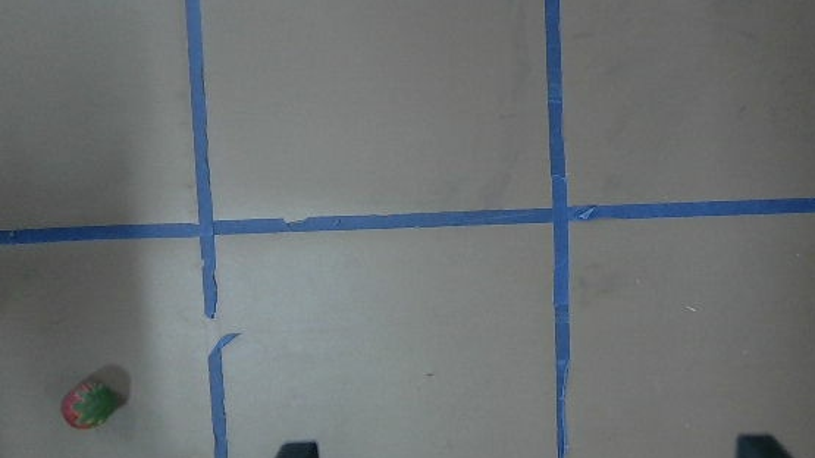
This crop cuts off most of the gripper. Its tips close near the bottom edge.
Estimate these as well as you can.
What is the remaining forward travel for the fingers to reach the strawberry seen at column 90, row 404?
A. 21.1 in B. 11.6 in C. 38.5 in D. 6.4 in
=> B. 11.6 in
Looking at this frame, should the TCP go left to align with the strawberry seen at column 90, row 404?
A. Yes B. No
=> A. Yes
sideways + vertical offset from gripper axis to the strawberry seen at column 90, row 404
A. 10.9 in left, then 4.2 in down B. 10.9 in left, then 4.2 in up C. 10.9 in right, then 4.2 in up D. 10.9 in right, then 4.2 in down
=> A. 10.9 in left, then 4.2 in down
